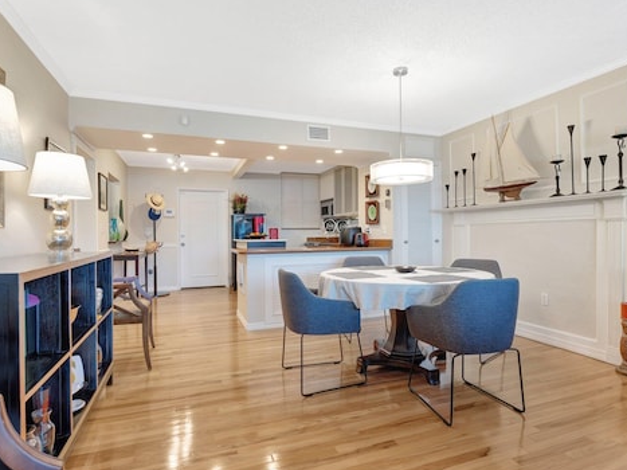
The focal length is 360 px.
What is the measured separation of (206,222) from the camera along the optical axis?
6.89 meters

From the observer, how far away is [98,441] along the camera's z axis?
5.81ft

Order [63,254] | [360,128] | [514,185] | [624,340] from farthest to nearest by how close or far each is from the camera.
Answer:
1. [360,128]
2. [514,185]
3. [624,340]
4. [63,254]

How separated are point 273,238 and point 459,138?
10.3 ft

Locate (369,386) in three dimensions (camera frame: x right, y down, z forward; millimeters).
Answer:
(383, 1026, 2403)

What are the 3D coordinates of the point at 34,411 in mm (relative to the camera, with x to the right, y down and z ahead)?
(-1123, 711, 1427)

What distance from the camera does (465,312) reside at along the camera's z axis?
1903 mm

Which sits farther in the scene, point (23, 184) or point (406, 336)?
point (406, 336)

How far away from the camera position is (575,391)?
7.52 ft

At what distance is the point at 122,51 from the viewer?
2524 mm

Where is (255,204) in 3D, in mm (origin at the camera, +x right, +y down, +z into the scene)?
(-1143, -596, 7045)

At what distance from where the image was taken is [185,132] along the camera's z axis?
3.47m

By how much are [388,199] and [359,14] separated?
2635 mm

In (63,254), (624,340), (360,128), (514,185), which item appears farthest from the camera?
(360,128)

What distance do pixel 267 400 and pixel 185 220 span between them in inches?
204

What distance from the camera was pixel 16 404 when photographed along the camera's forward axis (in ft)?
3.49

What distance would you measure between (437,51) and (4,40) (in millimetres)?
2689

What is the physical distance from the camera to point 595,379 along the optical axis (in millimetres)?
2472

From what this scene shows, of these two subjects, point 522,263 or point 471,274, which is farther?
point 522,263

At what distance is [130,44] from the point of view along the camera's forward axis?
2436 mm

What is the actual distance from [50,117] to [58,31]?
0.70 m

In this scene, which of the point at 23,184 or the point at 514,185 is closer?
the point at 23,184

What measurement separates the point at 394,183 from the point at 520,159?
1.38 metres
